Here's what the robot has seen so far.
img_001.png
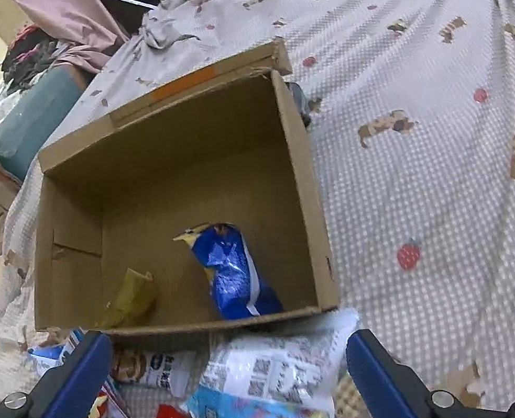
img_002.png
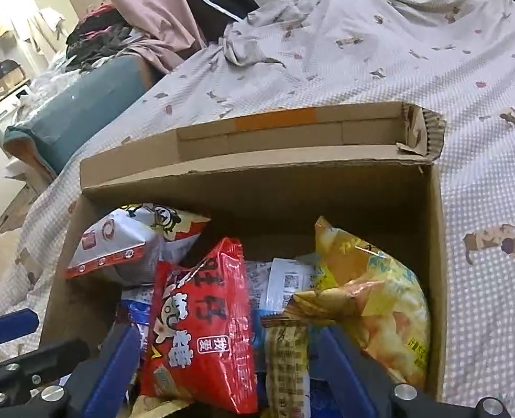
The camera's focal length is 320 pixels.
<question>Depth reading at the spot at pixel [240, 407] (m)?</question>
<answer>0.140 metres.</answer>
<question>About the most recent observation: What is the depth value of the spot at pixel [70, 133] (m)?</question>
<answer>0.510 metres.</answer>
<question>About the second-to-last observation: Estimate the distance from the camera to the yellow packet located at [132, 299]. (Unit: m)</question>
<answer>0.260 metres.</answer>
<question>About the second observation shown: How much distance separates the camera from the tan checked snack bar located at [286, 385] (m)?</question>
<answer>0.159 metres.</answer>
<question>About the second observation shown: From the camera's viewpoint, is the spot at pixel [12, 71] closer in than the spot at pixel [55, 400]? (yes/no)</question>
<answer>No.</answer>
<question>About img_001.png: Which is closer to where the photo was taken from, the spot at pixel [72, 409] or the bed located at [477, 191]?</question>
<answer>The spot at pixel [72, 409].</answer>
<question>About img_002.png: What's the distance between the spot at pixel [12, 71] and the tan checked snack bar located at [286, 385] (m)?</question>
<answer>3.205 metres.</answer>
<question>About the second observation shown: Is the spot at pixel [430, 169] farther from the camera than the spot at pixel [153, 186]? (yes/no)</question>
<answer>No.</answer>
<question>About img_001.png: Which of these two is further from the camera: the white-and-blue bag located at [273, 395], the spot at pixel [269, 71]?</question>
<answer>The spot at pixel [269, 71].</answer>
